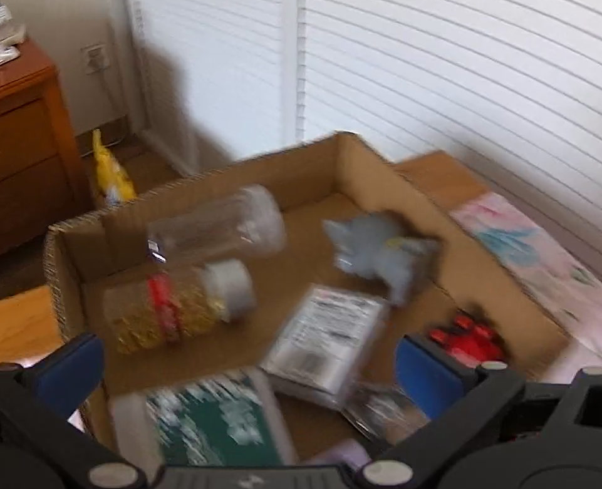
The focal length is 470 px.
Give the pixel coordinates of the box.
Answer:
(68,283)

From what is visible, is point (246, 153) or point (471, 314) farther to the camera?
point (246, 153)

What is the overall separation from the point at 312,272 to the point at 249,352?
0.082 meters

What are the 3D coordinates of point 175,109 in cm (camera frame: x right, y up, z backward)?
(-35.5, 38.6, -126.6)

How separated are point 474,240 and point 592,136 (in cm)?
26.3

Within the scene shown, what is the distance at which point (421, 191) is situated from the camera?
12.58 inches

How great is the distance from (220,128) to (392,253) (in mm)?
894

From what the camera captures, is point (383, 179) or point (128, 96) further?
point (128, 96)

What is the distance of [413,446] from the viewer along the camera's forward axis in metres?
0.070

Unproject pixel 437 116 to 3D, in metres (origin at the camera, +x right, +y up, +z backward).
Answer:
(0.179, 0.163, -0.572)

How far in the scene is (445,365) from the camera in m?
0.112

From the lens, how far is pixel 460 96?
528 mm

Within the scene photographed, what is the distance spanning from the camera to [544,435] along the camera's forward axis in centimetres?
6.8

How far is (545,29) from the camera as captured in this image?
1.305 ft

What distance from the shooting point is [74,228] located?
0.293 m

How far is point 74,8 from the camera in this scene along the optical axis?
108.9 cm

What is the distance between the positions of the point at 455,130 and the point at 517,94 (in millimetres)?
109

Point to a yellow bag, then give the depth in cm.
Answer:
[112,177], 89.3 cm

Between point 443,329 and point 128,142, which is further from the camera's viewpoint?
point 128,142
